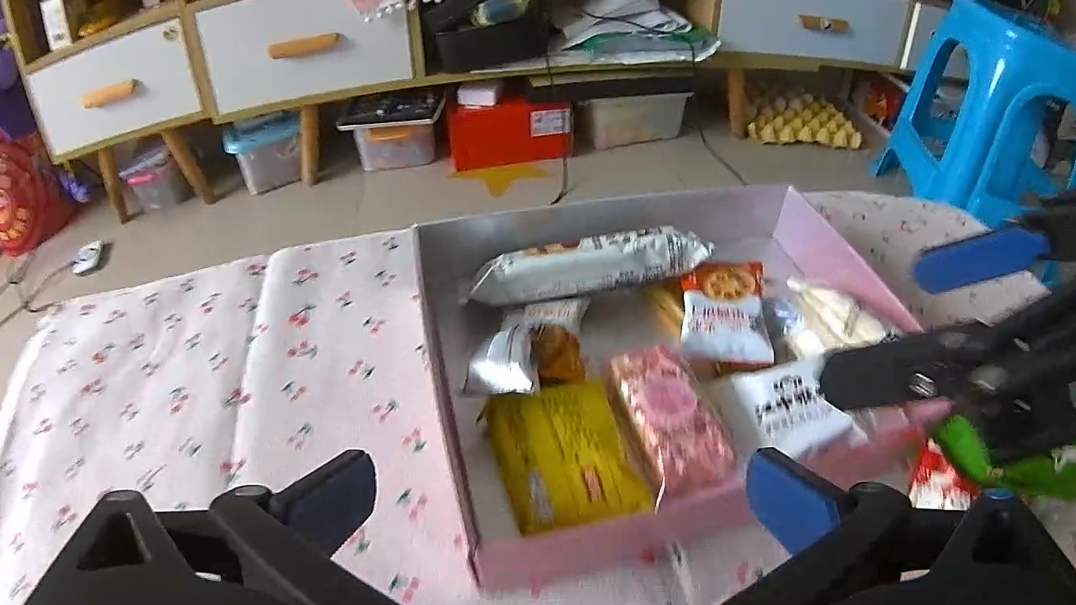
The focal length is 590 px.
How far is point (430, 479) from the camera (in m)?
0.254
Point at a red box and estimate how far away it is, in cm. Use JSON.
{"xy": [509, 132], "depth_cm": 102.3}
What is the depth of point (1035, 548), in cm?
6.3
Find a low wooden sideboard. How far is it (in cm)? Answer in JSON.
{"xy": [304, 48], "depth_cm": 81.6}
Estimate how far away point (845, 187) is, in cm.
105.9
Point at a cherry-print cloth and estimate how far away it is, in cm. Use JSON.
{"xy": [195, 350], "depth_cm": 30.4}
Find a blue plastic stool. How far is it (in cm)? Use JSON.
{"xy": [999, 113], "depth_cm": 70.7}
